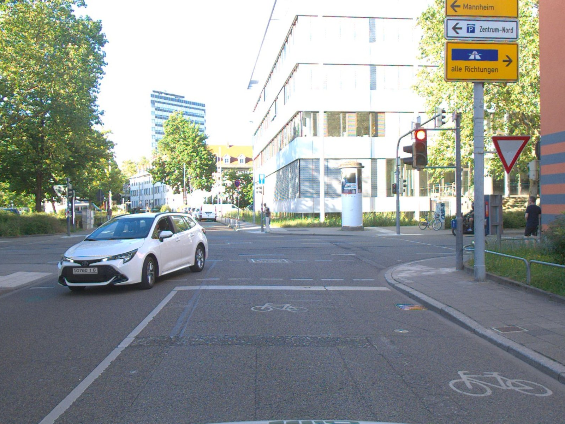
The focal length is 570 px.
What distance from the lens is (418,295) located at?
34.0 ft

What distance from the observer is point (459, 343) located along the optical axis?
270 inches

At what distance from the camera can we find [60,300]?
1048cm

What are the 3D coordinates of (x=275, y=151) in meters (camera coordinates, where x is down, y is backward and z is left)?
(-6.56, -64.46, 0.81)

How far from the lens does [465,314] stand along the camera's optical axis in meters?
8.33

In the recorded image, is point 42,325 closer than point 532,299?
Yes

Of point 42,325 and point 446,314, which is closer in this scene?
point 42,325

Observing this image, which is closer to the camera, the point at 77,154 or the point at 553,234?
the point at 553,234

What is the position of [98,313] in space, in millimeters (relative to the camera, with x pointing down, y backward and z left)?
(1498, -8883, 2855)

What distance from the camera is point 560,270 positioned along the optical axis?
33.1 feet

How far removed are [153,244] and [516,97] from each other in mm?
27429

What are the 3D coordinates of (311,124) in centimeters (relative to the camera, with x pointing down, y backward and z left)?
(-693, -4750, -247)

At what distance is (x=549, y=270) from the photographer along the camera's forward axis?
1059 cm

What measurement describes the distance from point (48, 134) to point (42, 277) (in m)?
27.1

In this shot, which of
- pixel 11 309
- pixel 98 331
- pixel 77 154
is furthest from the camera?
pixel 77 154

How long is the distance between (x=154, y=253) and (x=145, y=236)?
398 millimetres

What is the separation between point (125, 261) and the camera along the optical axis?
36.0 ft

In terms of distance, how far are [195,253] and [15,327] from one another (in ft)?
19.3

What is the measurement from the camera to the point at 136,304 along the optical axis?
9381mm

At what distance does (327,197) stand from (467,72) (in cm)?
3634

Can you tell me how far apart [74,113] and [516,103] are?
25.2m

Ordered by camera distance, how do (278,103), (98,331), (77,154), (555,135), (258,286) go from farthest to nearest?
(278,103) > (77,154) > (555,135) > (258,286) > (98,331)

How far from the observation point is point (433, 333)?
292 inches
